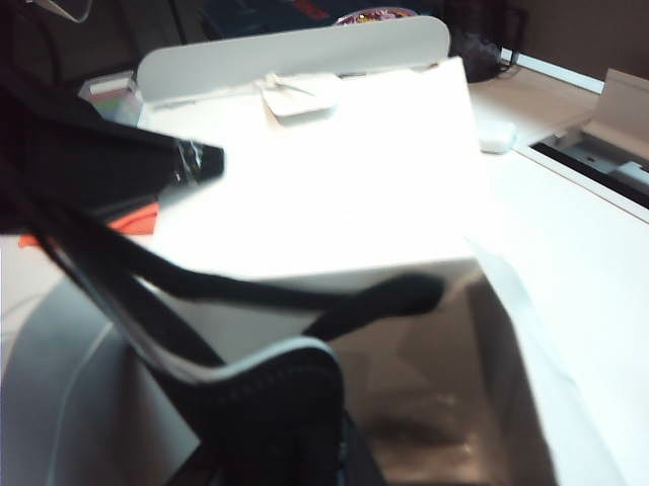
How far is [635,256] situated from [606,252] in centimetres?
1.9

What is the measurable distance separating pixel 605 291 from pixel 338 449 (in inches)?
12.36

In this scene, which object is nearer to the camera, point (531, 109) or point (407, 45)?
point (407, 45)

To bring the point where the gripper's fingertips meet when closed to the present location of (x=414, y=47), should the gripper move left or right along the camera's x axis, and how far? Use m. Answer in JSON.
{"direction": "right", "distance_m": 0.039}

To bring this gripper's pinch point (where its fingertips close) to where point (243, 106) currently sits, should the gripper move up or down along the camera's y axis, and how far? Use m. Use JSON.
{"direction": "up", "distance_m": 0.089}

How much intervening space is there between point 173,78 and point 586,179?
1.293 feet

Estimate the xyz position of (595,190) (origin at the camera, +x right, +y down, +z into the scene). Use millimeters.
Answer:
(238, -45, 415)

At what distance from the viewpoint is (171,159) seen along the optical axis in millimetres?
173

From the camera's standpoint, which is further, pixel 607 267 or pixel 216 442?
pixel 607 267

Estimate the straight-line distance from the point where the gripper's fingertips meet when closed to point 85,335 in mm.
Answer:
65

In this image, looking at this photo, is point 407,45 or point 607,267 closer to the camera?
point 407,45

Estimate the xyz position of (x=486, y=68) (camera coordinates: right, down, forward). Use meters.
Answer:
(0.204, -0.227, 0.607)

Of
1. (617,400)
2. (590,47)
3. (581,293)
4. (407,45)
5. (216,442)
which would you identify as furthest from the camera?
(590,47)

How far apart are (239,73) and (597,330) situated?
0.918 feet

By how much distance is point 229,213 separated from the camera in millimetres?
168

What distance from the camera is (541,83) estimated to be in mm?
586

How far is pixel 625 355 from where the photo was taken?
29.1 cm

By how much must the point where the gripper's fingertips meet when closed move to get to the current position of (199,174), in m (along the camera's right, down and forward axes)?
(-0.041, -0.063, 0.082)

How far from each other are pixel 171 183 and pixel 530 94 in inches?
20.62

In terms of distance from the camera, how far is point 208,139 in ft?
0.58

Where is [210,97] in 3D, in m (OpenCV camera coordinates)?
(-0.045, -0.055, 0.175)

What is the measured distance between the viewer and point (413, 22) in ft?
0.52

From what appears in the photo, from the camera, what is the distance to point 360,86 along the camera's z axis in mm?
176

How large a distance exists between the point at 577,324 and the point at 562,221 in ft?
0.37

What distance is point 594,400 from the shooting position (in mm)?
273

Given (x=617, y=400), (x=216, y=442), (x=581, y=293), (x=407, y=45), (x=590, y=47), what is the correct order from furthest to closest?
(x=590, y=47) → (x=581, y=293) → (x=617, y=400) → (x=407, y=45) → (x=216, y=442)

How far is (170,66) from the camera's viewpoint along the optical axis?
0.16 metres
